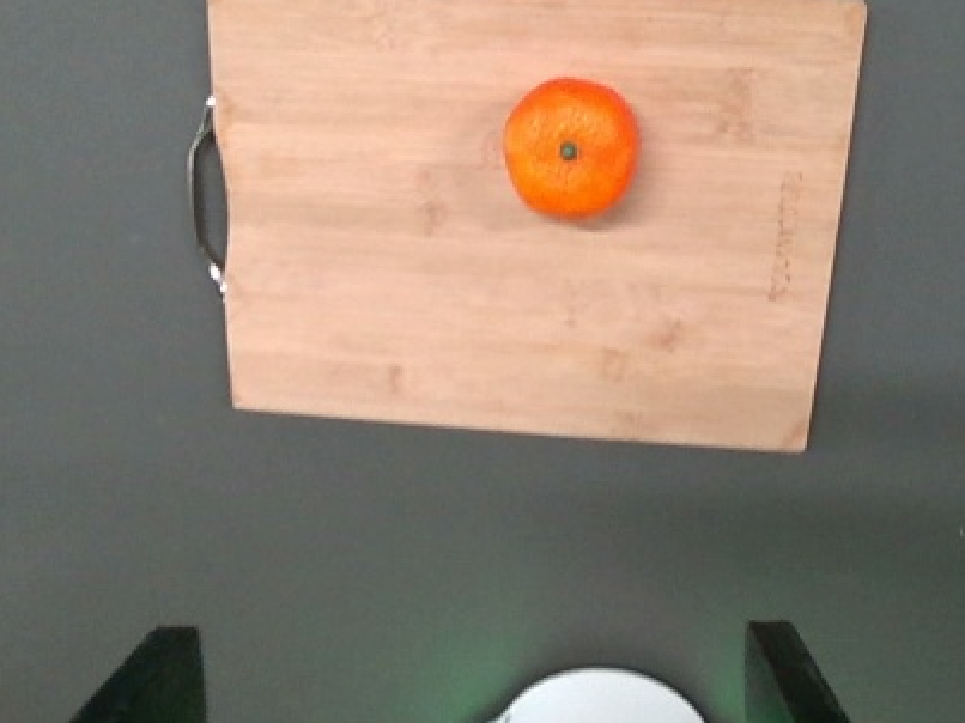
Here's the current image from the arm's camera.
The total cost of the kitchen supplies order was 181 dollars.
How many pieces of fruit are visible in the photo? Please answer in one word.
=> One
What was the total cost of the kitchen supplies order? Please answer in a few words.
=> 181 dollars
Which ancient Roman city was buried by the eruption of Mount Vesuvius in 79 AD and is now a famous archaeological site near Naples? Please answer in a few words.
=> Pompeii
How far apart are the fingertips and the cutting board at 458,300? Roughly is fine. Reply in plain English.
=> The distance separating the cutting board at 458,300 from the fingertips is 0.35 m.
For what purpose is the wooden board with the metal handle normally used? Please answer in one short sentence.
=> It is normally used as a surface for cutting food.
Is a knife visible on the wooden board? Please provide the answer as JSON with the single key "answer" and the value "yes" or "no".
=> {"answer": "no"}
